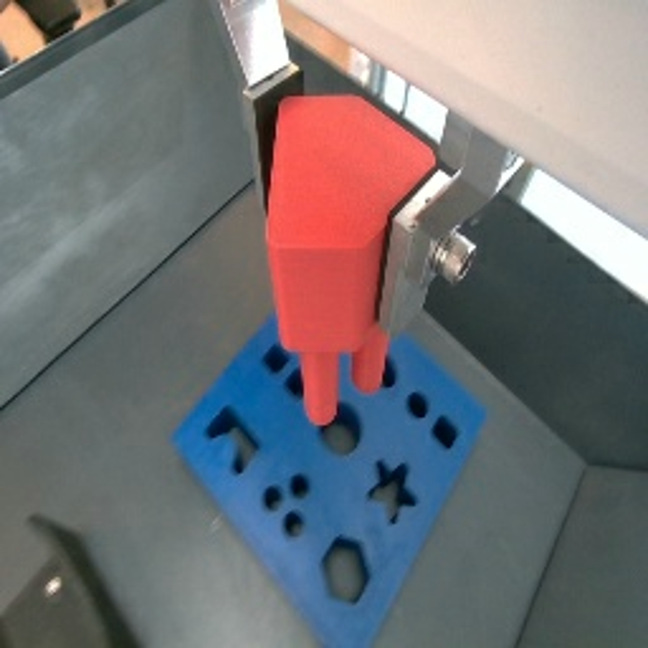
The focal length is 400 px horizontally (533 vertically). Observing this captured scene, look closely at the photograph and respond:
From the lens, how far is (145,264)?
20.33 inches

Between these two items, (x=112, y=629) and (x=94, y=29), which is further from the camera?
(x=94, y=29)

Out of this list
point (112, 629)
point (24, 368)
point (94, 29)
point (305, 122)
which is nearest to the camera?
point (305, 122)

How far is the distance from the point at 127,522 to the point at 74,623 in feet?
0.245

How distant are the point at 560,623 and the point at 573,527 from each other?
78 millimetres

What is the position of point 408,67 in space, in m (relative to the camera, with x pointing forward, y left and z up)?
(0.077, -0.018, 0.038)

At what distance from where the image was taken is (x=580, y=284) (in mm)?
371

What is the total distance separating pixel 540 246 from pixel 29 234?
0.554 meters

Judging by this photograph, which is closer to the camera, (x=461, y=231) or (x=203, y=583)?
(x=203, y=583)

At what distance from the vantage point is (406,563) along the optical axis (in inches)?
13.77

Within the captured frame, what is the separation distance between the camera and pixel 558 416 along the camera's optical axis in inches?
17.30

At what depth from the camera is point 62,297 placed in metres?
0.468

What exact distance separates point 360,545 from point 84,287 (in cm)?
39.3

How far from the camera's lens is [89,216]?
480 mm

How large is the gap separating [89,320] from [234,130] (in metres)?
0.276

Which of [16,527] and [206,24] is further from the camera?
[206,24]

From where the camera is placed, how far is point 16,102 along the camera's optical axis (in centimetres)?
44.0

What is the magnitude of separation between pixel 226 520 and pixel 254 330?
0.563 feet

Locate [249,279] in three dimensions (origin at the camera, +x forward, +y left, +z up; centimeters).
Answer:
(52.4, 8.9, 4.4)

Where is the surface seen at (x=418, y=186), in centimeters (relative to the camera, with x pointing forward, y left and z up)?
(11.7, -3.0, 3.1)

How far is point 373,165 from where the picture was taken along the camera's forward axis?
120 mm

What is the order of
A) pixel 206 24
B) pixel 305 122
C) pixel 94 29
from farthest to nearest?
1. pixel 206 24
2. pixel 94 29
3. pixel 305 122

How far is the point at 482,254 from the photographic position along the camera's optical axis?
1.412ft
